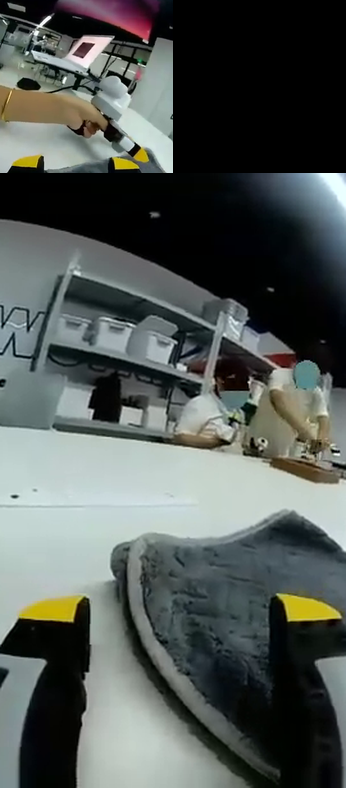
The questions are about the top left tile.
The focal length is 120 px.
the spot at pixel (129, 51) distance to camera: 3985 mm.
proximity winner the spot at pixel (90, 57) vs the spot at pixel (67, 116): The spot at pixel (67, 116).
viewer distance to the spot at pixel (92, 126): 237 mm.
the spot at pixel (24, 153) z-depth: 148 mm.
